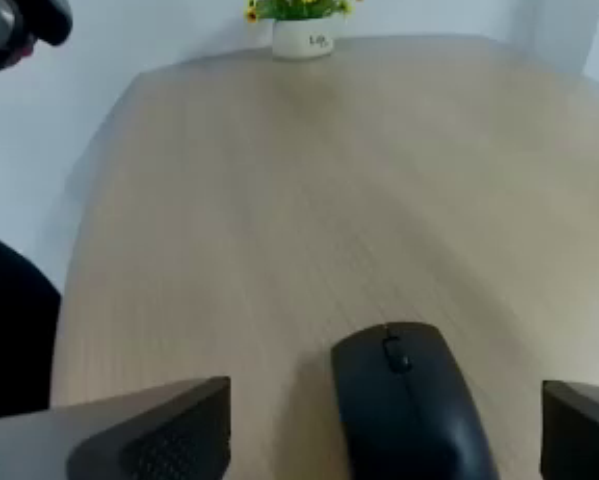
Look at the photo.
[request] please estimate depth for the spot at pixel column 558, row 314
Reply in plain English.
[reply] About 14.9 cm.
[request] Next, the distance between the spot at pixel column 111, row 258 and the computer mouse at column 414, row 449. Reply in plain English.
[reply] My estimate is 24.9 cm.
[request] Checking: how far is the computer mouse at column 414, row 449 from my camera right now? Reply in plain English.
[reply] 9.4 cm or so.
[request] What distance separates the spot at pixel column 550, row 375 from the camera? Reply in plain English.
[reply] About 12.7 cm.
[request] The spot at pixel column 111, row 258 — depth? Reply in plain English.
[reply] 24.7 cm.
